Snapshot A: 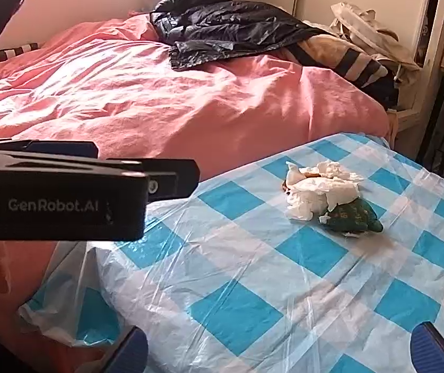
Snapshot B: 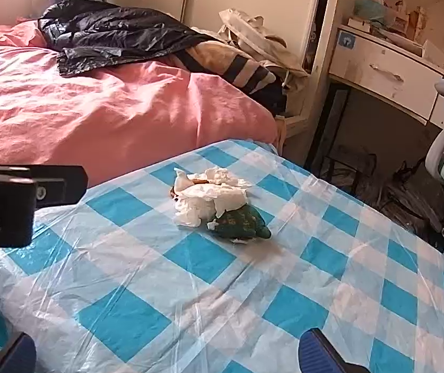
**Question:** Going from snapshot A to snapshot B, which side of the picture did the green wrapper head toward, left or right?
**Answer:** Left

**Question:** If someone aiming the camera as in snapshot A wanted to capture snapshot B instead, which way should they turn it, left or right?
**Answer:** Right

